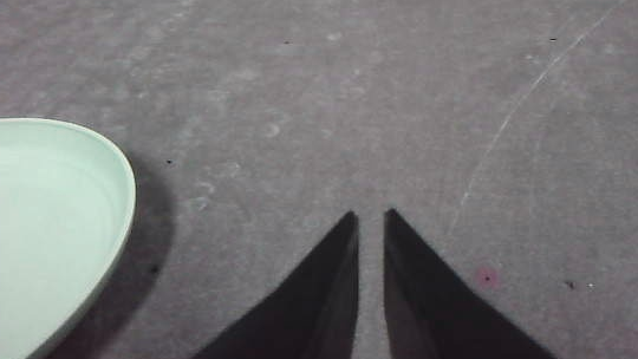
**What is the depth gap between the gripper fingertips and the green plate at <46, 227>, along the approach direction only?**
13.8 centimeters

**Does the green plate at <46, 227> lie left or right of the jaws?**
left

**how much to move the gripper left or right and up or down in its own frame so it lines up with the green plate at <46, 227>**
left by 17.2 centimeters / down by 9.4 centimeters

